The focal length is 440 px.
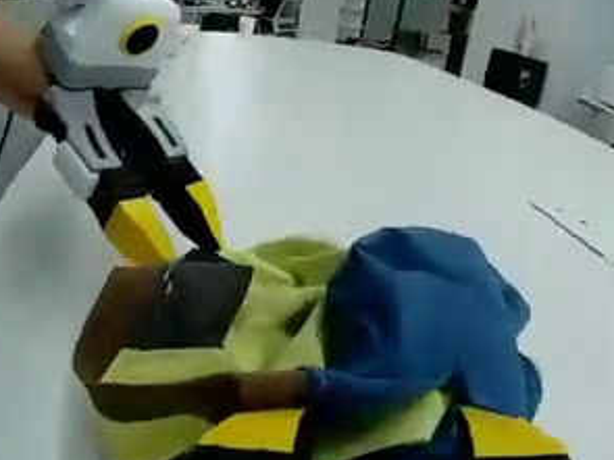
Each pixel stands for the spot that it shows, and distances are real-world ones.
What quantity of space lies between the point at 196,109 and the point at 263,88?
0.697 ft

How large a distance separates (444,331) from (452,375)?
1.7cm

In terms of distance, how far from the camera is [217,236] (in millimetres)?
251

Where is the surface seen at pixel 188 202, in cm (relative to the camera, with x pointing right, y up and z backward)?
(-7.0, 1.5, -25.1)

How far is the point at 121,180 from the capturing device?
22.3cm

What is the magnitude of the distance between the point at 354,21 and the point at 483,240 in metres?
6.11

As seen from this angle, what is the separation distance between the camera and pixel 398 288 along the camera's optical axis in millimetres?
164

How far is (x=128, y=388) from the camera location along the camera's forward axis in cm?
11.6

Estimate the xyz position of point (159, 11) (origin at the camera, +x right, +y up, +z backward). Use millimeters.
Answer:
(-89, 123, -221)

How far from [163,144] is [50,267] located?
0.399 ft

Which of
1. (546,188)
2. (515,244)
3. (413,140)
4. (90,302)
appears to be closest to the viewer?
(90,302)

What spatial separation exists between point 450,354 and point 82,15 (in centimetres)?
25.1

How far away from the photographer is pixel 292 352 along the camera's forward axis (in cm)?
18.2

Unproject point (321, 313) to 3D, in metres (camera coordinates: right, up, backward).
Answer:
(0.006, -0.036, -0.188)

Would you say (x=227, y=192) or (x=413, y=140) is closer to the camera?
(x=227, y=192)

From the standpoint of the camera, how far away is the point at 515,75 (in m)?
2.41

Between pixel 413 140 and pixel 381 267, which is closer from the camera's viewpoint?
pixel 381 267

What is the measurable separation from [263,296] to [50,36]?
195mm

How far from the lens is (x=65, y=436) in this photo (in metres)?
0.17

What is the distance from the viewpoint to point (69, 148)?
8.28 inches

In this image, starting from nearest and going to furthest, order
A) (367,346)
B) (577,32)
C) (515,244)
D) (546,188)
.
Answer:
(367,346), (515,244), (546,188), (577,32)

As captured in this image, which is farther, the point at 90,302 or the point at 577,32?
the point at 577,32

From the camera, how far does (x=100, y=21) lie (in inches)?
8.09
